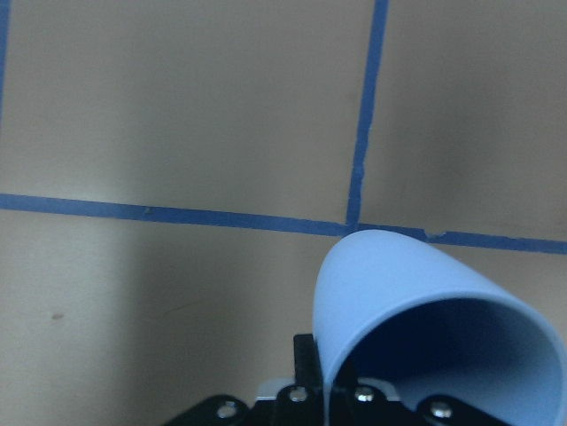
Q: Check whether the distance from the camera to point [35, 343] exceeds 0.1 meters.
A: Yes
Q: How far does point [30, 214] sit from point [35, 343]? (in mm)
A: 86 millimeters
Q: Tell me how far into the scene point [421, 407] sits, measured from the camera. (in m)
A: I'd estimate 0.107 meters.
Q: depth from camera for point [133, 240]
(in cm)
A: About 27.3 centimeters.
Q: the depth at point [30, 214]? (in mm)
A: Estimated at 264 millimeters.
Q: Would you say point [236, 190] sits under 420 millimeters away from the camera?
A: Yes
